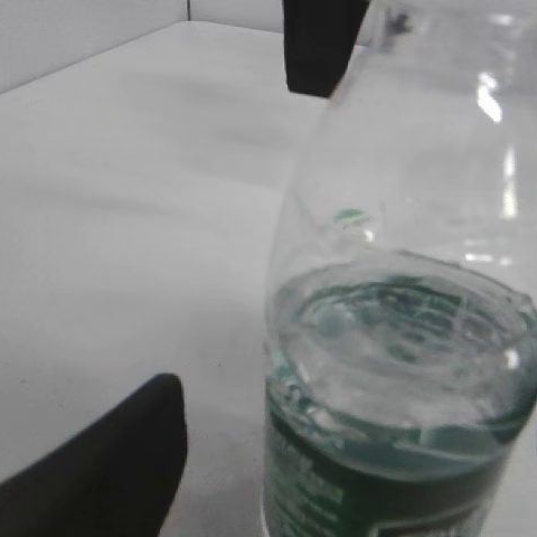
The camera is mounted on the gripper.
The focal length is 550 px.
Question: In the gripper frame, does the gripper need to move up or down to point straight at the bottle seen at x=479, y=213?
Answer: down

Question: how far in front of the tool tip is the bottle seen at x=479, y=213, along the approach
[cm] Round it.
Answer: roughly 21 centimetres

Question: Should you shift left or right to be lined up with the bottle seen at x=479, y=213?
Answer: right

